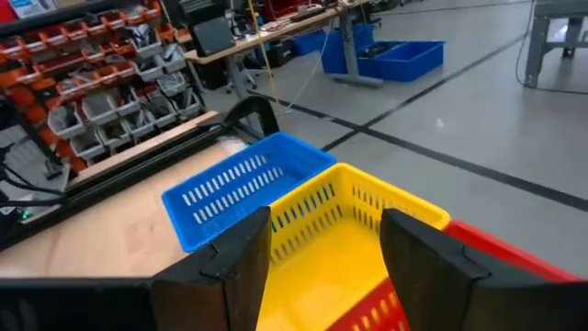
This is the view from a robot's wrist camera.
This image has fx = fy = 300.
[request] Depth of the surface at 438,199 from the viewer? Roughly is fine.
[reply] 141 cm
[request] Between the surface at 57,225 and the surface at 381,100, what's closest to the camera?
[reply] the surface at 57,225
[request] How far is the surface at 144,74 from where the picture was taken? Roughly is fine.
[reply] 179 cm
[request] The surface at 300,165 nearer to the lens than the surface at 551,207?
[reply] yes
